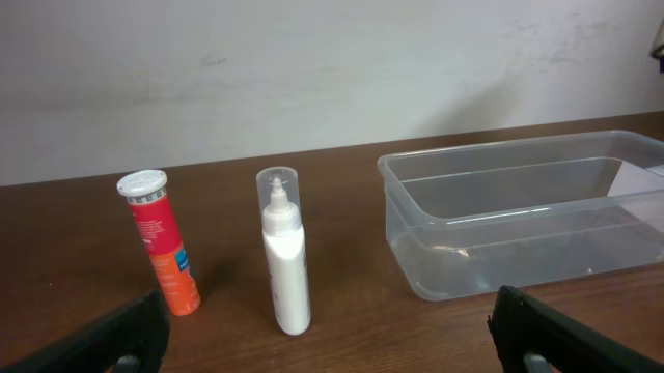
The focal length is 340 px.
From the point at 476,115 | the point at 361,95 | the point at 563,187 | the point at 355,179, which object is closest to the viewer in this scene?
the point at 563,187

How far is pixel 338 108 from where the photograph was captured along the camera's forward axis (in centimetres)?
61.7

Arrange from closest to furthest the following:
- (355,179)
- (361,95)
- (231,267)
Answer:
1. (231,267)
2. (355,179)
3. (361,95)

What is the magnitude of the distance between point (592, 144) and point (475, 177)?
0.152m

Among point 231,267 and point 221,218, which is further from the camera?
point 221,218

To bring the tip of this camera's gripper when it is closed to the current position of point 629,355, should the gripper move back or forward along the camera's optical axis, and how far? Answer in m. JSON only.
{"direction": "back", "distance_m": 0.037}

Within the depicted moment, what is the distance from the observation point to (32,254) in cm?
40.2

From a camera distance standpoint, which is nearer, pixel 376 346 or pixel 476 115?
pixel 376 346

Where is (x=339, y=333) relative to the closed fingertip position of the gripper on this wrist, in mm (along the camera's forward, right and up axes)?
(196, 7, -93)

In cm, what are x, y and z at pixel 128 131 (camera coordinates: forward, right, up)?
(55.8, -34.2, 9.4)

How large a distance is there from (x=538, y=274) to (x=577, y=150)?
18.4 centimetres

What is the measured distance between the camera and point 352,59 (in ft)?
1.905

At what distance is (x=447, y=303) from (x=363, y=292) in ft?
0.260

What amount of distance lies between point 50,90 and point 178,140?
0.191 m

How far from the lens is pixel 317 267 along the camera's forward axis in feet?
1.194

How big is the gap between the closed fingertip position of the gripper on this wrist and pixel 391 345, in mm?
213

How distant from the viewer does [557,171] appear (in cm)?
41.1

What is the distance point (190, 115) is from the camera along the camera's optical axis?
56.8cm

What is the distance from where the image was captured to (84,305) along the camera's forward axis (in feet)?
1.081

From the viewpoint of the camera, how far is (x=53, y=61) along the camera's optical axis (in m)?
0.492

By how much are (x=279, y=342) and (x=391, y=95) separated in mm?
482

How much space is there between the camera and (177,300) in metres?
0.304

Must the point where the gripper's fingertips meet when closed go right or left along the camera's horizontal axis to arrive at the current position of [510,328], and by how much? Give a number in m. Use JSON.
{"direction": "right", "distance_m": 0.047}

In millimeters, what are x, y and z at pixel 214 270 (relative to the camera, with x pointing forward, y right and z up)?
(365, -129, -91)

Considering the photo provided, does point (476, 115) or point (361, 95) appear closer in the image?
point (361, 95)

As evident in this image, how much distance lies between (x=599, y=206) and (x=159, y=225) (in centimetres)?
35.7

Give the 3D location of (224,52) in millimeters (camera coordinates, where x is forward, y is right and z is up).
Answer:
(533, -172, 215)
